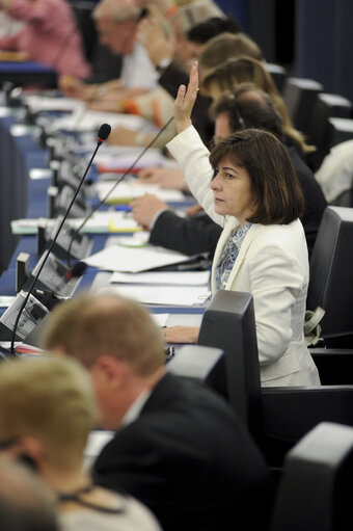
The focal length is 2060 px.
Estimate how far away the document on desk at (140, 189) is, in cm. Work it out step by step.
Edges: (96, 193), (181, 192)
Actual size: about 35.8 cm
Apparent size = sqrt((181 - 96)^2 + (193 - 192)^2) = 85 px
Depth = focal length * actual size / apparent size = 2060 * 35.8 / 85 = 867.6 cm
